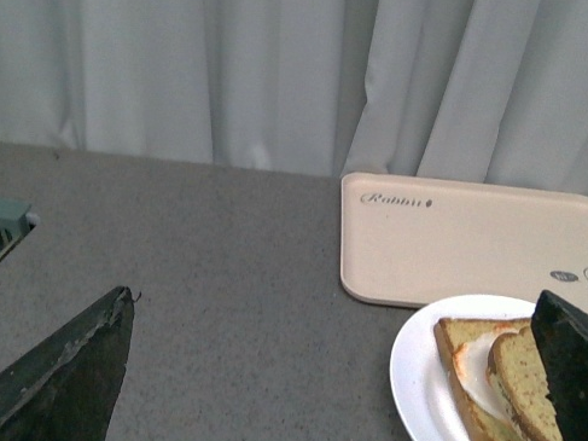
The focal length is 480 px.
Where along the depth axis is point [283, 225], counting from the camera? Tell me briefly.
Looks like 0.610 m.
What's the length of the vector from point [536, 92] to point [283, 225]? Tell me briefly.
My estimate is 0.369 m.
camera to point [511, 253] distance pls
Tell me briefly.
Approximately 0.591 m.
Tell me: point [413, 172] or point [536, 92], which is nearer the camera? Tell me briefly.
Point [536, 92] is closer.
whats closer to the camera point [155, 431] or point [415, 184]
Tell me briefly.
Should be point [155, 431].
